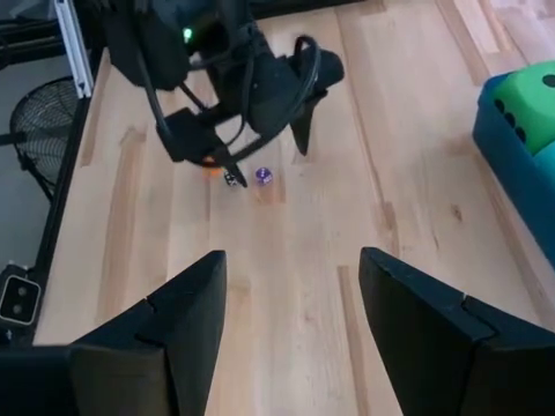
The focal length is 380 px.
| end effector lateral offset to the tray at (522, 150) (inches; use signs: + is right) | 8.7 |
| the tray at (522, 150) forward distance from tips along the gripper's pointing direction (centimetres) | 23.7 |
